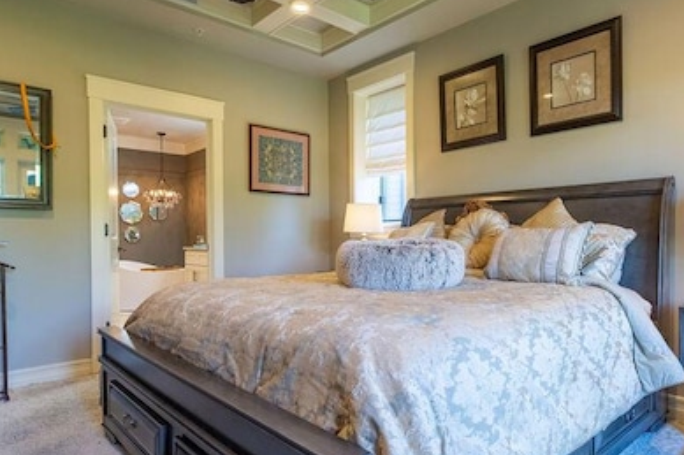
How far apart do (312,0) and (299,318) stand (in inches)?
110

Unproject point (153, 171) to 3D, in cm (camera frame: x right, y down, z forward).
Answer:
(-323, -96, 904)

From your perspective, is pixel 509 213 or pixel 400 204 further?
pixel 400 204

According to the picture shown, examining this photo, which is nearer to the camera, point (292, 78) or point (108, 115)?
point (108, 115)

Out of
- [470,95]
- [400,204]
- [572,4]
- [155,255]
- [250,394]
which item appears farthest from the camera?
[155,255]

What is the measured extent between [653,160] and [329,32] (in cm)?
298

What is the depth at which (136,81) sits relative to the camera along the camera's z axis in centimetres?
419

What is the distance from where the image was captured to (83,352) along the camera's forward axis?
3914 mm

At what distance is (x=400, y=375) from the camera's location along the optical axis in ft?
3.83

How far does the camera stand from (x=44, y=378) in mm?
3764

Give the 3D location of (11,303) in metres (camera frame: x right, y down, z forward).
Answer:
(-2.28, 0.55, 3.69)

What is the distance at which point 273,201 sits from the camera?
194 inches

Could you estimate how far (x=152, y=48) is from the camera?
4.27m

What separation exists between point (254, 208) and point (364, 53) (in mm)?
1810

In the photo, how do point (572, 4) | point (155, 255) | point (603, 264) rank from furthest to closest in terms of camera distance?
point (155, 255), point (572, 4), point (603, 264)

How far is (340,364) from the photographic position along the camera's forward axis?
1.27 metres

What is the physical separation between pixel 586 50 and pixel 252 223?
3232mm

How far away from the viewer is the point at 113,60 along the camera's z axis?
4.10 m

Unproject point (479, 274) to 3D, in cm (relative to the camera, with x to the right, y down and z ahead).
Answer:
(85, 29, 281)

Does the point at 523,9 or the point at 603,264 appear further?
the point at 523,9

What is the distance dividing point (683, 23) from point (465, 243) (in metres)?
1.80

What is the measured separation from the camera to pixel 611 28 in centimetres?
286

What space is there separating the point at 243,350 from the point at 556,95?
2704mm
